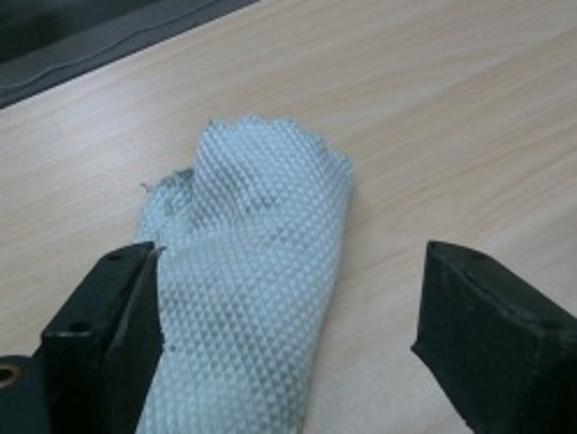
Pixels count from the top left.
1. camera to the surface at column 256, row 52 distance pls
roughly 261 mm
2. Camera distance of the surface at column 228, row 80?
roughly 249 mm
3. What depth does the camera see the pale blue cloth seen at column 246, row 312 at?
roughly 151 mm
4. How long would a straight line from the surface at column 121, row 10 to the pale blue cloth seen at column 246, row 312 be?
roughly 1657 mm
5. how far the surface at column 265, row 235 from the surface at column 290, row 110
roughly 87 mm
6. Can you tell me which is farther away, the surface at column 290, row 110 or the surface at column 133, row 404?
the surface at column 290, row 110
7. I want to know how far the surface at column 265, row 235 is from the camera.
roughly 164 mm
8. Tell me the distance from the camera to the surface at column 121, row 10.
roughly 1571 mm
